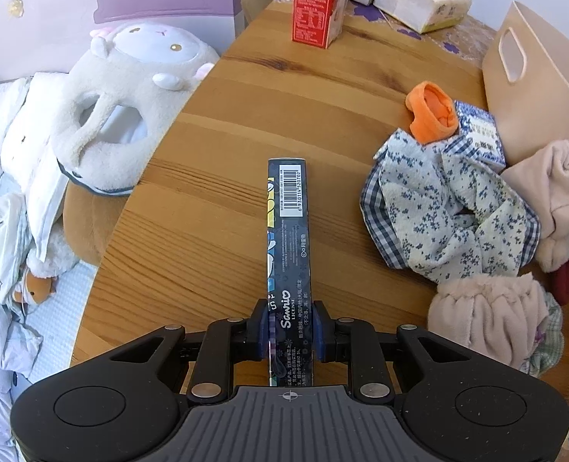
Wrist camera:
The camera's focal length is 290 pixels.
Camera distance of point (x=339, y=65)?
23.7 cm
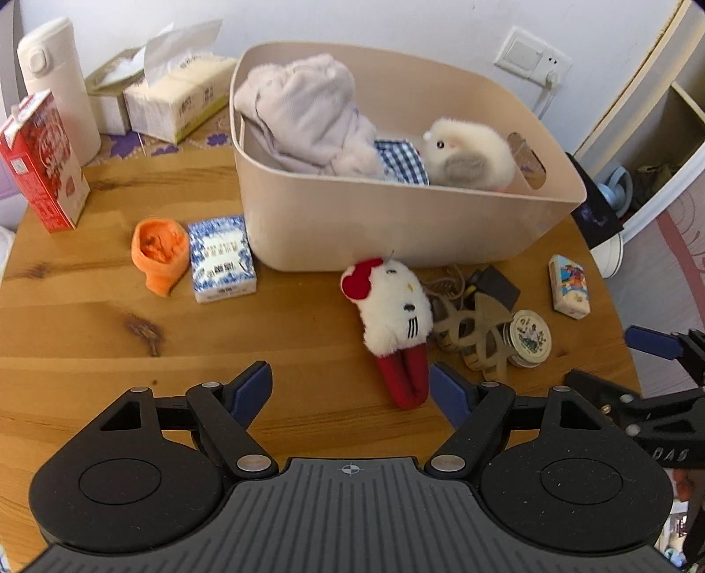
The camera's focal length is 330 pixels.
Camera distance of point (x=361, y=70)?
28.3 cm
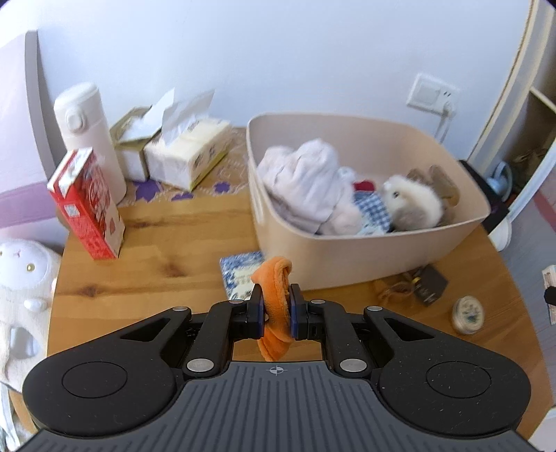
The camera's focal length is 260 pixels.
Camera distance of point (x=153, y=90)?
39.9 cm
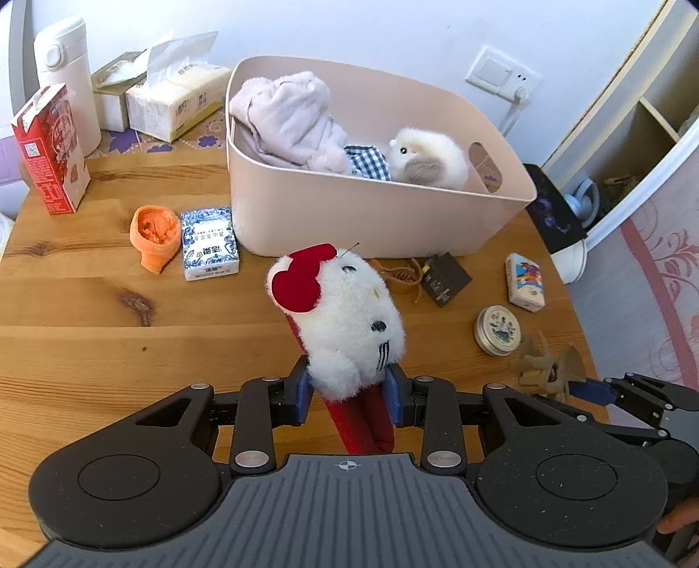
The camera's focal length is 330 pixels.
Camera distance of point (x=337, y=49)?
42.4 cm
